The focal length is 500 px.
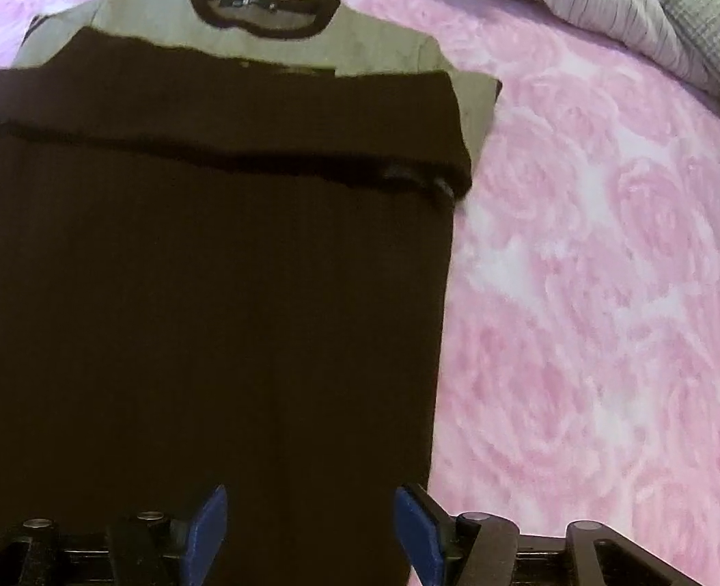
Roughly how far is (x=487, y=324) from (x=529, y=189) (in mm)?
132

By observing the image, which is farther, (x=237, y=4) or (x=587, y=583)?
(x=237, y=4)

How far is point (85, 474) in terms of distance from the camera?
20.7cm

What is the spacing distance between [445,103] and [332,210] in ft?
0.437

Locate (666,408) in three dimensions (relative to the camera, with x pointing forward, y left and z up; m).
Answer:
(0.301, -0.227, -0.075)

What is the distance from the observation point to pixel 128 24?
1.252 feet

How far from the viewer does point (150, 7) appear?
39.8cm

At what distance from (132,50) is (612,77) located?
50.5 centimetres

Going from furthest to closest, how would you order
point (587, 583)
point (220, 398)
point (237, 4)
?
point (237, 4)
point (220, 398)
point (587, 583)

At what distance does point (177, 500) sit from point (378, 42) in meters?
0.402

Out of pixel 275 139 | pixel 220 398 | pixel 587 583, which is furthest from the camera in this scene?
pixel 275 139

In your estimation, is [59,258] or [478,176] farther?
[478,176]

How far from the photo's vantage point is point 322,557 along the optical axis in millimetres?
216

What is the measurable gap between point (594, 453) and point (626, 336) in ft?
0.310

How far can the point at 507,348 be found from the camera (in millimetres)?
296

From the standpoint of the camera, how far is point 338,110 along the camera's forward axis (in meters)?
0.339

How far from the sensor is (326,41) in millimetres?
401

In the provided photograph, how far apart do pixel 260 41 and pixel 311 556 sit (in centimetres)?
39.9

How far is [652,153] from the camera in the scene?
1.433 feet

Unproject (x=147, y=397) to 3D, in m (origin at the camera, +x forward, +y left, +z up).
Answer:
(0.234, 0.110, -0.053)

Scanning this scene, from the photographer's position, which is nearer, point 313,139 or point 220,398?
point 220,398

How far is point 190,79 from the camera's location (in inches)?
13.55

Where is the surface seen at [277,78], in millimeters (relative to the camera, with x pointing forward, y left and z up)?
(357, 59, 169)
